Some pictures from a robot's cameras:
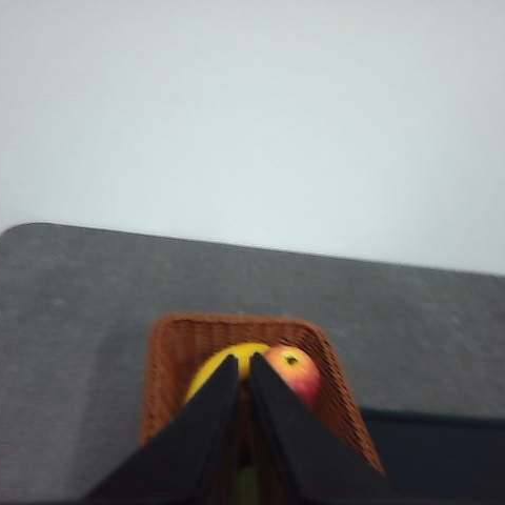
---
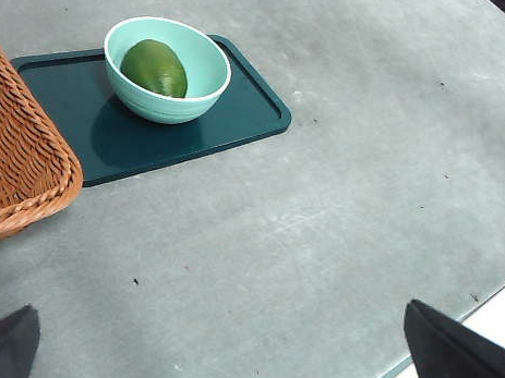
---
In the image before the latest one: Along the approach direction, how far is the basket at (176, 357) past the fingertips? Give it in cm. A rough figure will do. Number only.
34
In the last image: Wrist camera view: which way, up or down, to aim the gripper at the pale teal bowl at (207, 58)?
up
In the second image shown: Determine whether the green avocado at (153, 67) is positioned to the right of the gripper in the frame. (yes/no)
No.
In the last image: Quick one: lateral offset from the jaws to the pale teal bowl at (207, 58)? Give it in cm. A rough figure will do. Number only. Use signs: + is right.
-2
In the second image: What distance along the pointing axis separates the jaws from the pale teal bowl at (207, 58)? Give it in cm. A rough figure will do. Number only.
41
